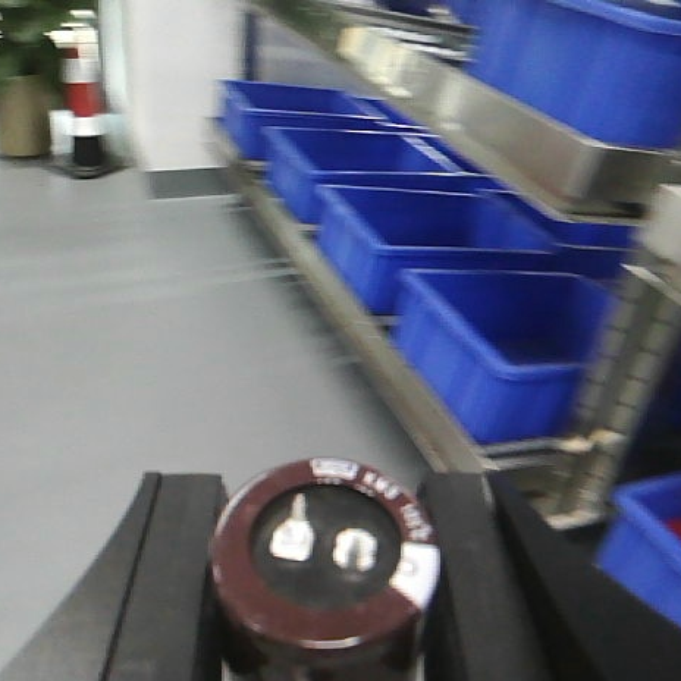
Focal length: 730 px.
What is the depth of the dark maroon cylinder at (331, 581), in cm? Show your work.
Actual size ≈ 3.0 cm
Edges: (212, 581), (438, 581)
Apparent size = 438 - 212 = 226 px
Distance from the camera = focal length · actual size / apparent size = 730 · 3.0 / 226 = 9.7 cm
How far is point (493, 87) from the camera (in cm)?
111.0
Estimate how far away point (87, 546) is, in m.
1.400
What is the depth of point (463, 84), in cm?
112.3
